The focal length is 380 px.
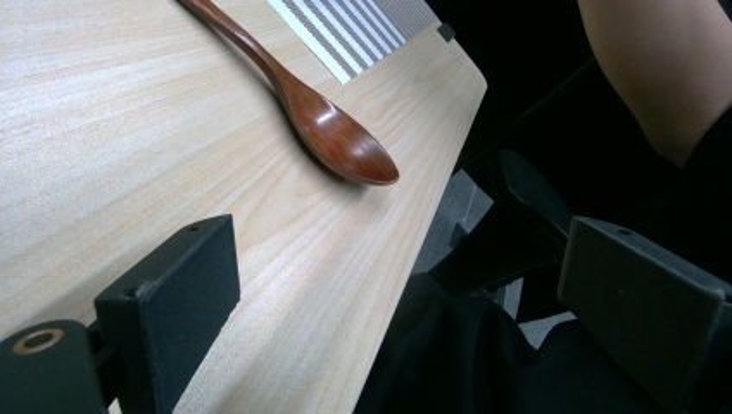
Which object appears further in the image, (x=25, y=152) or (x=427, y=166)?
(x=427, y=166)

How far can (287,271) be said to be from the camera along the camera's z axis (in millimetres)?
141

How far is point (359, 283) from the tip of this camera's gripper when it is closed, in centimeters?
5.8

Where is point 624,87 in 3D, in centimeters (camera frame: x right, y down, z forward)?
(22.5, -10.3, 32.0)

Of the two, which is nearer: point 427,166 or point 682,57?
point 427,166

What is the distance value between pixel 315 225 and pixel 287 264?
25 mm

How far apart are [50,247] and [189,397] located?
0.175 ft

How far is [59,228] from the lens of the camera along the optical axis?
0.099 m

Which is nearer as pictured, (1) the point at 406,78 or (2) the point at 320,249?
(2) the point at 320,249

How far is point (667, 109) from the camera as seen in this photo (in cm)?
30.7

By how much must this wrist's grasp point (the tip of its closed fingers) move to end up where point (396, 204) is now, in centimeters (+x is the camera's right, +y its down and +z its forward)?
(0.7, -0.8, 9.7)

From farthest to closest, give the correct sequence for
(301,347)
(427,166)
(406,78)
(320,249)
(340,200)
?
(406,78) > (427,166) > (340,200) > (320,249) > (301,347)

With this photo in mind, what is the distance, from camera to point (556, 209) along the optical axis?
40.8cm

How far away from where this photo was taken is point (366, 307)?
15.8 cm

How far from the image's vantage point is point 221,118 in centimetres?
15.5

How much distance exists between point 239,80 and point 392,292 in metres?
0.122

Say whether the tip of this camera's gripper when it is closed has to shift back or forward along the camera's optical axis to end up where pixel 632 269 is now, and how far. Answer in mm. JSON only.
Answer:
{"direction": "back", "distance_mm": 38}

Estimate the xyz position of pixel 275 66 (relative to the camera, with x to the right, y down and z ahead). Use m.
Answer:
(-0.042, -0.066, 0.177)

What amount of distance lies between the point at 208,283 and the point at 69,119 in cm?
8.1

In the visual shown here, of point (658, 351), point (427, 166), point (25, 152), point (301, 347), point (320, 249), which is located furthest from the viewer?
point (427, 166)

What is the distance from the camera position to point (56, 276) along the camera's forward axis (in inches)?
3.70

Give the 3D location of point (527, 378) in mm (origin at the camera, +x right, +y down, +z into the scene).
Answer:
(101, 107, 230)

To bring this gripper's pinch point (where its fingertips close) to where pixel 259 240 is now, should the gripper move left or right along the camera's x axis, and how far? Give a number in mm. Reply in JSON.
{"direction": "left", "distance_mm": 50}

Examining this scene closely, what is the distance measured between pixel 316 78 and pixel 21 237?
159 mm

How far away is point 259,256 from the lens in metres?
0.136

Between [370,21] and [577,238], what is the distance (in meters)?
0.277

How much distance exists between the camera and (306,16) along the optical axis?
0.243 meters
